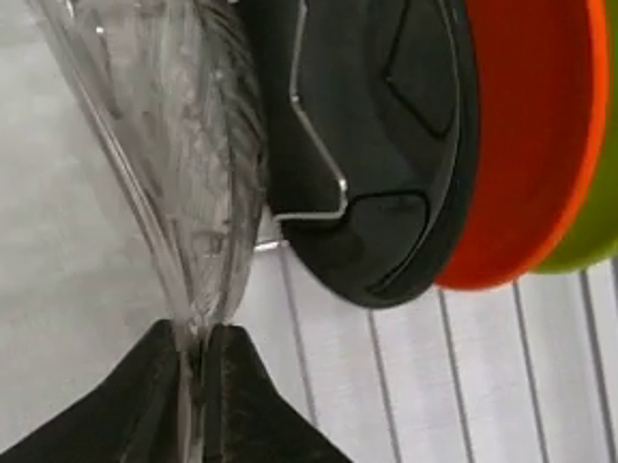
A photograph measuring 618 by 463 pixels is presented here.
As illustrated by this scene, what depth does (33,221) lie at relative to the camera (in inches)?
13.26

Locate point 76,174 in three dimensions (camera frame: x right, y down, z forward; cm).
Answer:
(-9.5, -2.3, 33.6)

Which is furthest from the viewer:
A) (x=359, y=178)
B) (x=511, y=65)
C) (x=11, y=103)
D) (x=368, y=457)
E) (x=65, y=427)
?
(x=368, y=457)

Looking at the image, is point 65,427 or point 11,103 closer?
point 65,427

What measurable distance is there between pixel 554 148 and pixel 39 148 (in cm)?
20.2

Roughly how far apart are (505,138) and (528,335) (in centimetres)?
14.9

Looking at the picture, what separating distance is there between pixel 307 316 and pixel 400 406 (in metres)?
0.057

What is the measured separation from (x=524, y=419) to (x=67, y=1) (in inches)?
10.27

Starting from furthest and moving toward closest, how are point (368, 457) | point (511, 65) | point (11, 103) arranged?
point (368, 457) → point (11, 103) → point (511, 65)

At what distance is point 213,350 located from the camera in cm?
12.4

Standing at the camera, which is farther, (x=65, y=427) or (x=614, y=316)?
(x=614, y=316)

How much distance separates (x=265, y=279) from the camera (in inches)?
13.95

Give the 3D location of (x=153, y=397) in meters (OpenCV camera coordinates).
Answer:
(-0.020, 0.021, 0.104)

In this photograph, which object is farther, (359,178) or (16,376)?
(16,376)

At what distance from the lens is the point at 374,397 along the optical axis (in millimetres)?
366

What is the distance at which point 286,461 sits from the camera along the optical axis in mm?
85

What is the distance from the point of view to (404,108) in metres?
0.239

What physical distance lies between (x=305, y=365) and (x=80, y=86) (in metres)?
0.149

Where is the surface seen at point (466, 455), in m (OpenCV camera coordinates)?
(0.068, 0.098, 0.374)

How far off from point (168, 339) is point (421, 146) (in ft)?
0.410

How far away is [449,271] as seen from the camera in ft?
0.912

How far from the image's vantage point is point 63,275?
13.39 inches

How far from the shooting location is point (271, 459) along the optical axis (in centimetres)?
8.5
